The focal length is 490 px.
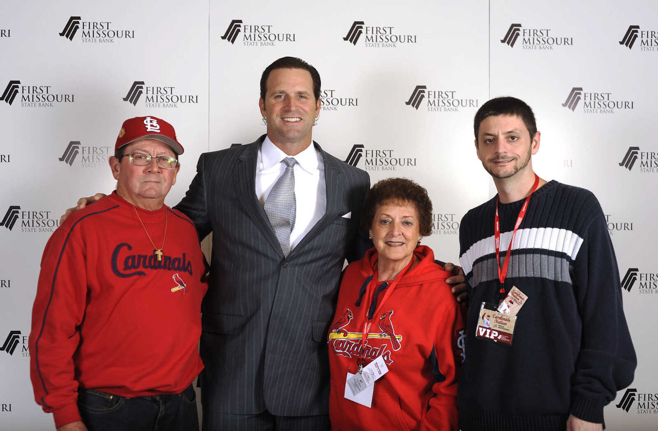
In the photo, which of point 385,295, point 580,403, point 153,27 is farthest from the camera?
point 153,27

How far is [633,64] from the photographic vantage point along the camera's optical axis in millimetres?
3047

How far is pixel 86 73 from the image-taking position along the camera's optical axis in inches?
117

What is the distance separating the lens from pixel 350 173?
2205 mm

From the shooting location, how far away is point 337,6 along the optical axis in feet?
9.78

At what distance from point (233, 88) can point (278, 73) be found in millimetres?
932

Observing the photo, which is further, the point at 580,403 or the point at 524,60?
the point at 524,60

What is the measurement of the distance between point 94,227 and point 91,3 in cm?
194

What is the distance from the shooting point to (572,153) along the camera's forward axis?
3043 mm

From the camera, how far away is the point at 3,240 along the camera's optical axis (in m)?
2.95

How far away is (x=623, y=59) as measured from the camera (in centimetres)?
304

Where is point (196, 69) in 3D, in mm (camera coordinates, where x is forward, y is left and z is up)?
(2955, 802, 887)

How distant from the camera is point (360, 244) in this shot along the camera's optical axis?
2256 mm

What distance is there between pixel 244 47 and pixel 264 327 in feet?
5.93

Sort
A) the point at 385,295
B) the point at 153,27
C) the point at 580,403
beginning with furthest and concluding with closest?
the point at 153,27 > the point at 385,295 > the point at 580,403

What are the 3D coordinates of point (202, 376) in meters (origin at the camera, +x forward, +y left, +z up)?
(2.09, 0.54, -0.69)

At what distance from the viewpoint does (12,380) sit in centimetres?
295

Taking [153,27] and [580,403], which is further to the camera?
[153,27]

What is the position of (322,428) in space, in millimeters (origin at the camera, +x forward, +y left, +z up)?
(2020, 27, -882)

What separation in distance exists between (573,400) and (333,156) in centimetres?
150

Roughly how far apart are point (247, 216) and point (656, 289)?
8.55 ft

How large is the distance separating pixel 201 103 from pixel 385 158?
117 centimetres

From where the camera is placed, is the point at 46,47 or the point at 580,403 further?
the point at 46,47
